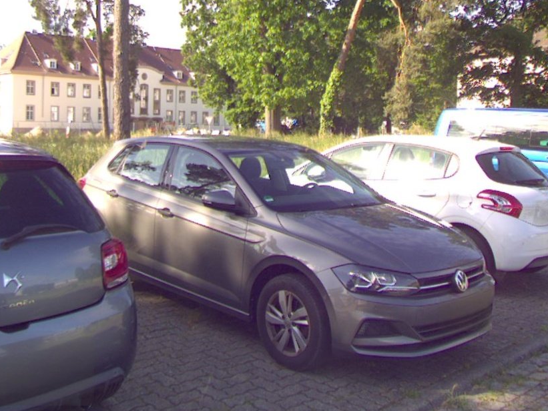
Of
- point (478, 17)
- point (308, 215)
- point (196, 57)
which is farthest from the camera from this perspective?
point (196, 57)

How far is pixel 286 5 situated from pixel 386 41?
6.60 m

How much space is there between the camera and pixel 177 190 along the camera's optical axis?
5371mm

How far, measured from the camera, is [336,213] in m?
4.75

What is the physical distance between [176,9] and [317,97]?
1222 inches

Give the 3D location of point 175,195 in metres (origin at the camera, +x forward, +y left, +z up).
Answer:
(5.33, 0.80, 0.07)

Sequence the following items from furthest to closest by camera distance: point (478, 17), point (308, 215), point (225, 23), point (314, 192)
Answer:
point (478, 17) > point (225, 23) > point (314, 192) > point (308, 215)

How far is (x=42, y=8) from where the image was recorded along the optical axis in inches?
1908

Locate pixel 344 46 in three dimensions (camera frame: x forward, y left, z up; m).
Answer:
(40.28, -4.22, 9.35)

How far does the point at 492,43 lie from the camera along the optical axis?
4891cm

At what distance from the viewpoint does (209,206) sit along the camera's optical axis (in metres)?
5.02

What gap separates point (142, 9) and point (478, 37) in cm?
2518

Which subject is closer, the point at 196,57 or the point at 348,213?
the point at 348,213

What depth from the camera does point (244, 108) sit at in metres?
67.0

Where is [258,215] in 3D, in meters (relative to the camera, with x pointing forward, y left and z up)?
(4.74, 0.12, -0.07)

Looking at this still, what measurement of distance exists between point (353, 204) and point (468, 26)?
47.3 metres

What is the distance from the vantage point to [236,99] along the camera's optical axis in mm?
68972

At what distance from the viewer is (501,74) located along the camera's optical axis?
47.8m

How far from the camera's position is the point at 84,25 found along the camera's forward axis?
5184 centimetres

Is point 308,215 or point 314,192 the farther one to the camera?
point 314,192

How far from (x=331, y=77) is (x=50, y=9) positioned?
24577 millimetres

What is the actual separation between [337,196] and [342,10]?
147 feet
